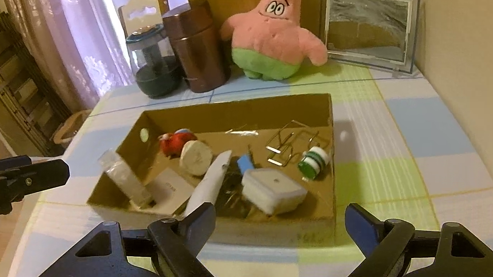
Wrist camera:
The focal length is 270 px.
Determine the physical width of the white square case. 7.2 centimetres.
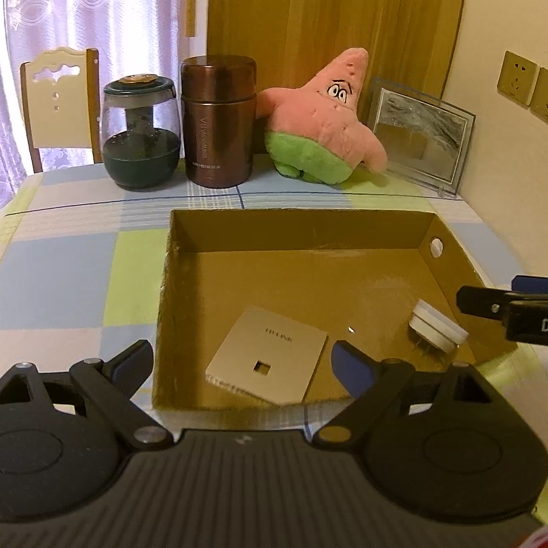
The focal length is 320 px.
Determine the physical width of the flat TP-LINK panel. 8.5 centimetres.
